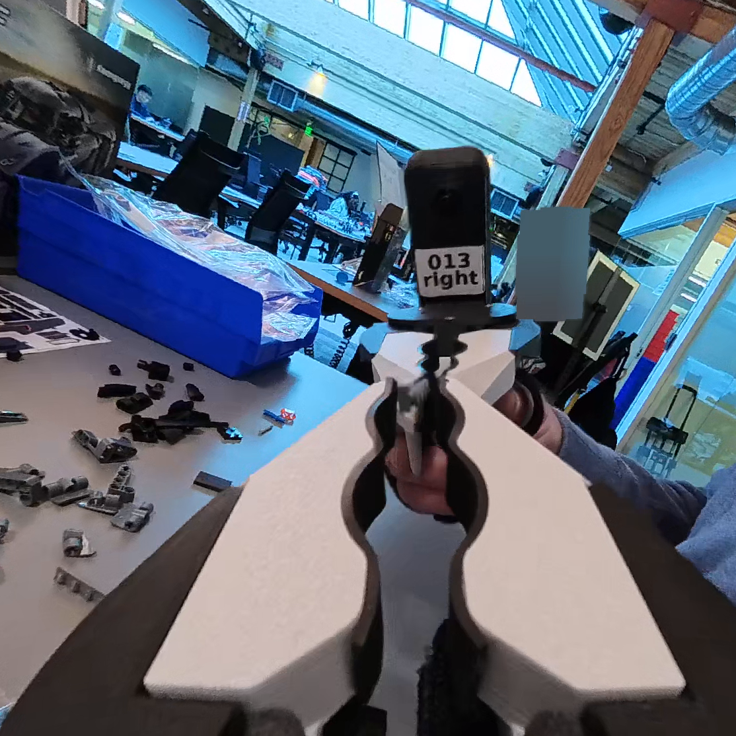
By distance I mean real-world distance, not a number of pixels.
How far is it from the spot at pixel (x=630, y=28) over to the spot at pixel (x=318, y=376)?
449.6 centimeters
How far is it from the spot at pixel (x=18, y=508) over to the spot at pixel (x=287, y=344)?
39.2 centimeters
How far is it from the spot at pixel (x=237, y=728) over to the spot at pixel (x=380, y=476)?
5.4 centimeters
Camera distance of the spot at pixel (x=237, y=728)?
5.7 centimeters
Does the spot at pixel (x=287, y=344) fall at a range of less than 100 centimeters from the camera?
yes
